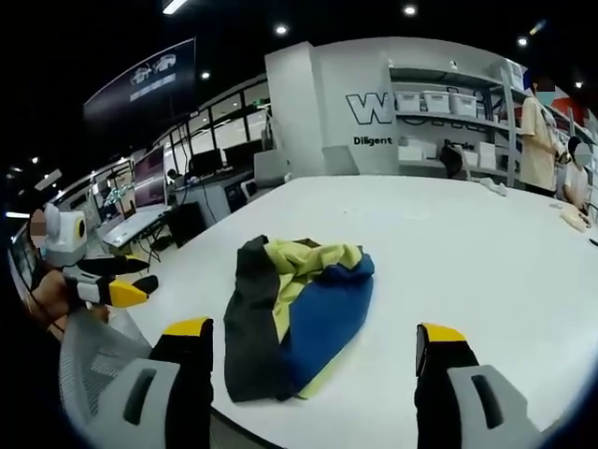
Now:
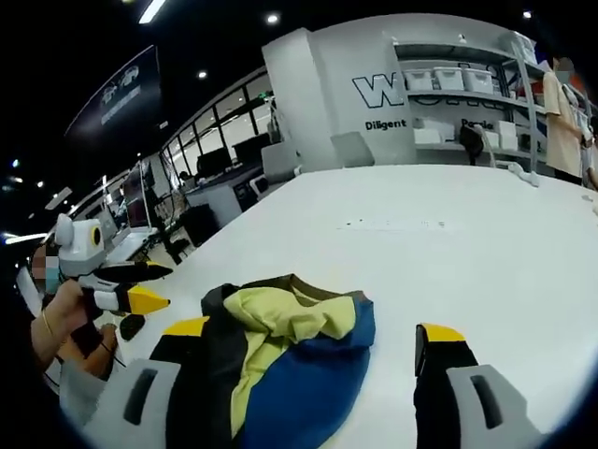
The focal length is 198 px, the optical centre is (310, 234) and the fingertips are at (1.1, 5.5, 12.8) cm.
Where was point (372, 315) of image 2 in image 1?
[370, 258]
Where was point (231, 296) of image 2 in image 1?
[268, 244]
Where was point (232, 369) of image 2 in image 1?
[268, 298]
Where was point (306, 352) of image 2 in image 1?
[328, 278]
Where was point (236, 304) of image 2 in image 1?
[274, 248]
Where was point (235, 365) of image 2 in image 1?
[272, 294]
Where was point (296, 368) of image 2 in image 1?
[321, 291]
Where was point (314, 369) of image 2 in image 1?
[333, 291]
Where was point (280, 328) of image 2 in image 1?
[310, 263]
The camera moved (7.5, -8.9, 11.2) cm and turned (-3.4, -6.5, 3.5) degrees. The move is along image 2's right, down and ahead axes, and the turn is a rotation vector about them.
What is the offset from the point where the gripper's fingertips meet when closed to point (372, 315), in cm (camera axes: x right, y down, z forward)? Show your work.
In image 1: (370, 258)
Lens distortion: too large to triangulate
Estimated depth ≈ 23.4 cm
Right of the camera ≈ 8.1 cm
Down from the camera ≈ 10.5 cm
From the fingertips = (right, down, depth) - fingertips = (8.1, 10.5, 23.4) - (1.1, 5.5, 12.8) = (7.0, 5.0, 10.6) cm
Between the fingers? no
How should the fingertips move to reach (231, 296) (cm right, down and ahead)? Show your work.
In image 1: (268, 244)
Lens distortion: too large to triangulate
Estimated depth ≈ 25.0 cm
Right of the camera ≈ -11.0 cm
Down from the camera ≈ 8.7 cm
From the fingertips = (right, down, depth) - fingertips = (-11.0, 8.7, 25.0) - (1.1, 5.5, 12.8) = (-12.1, 3.2, 12.2) cm
Between the fingers? no
